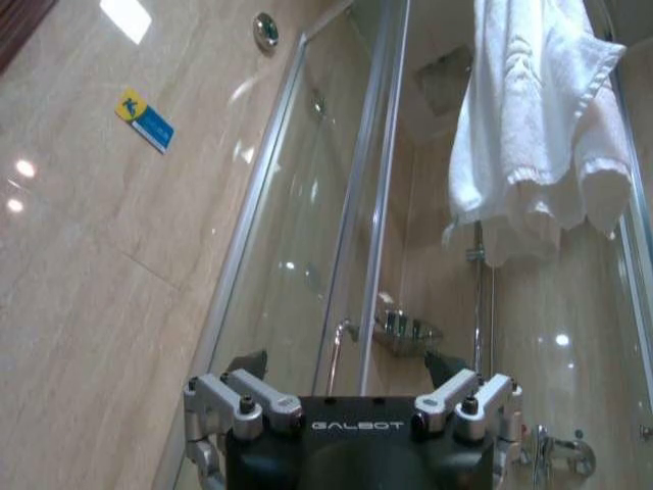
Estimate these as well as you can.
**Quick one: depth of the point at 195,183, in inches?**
33 in

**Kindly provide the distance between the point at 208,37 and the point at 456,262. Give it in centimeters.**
113 cm

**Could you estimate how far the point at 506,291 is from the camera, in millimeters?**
1224 mm

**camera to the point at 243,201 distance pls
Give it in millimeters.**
951 mm

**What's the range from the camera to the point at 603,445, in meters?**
0.90 m

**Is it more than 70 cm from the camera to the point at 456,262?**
Yes

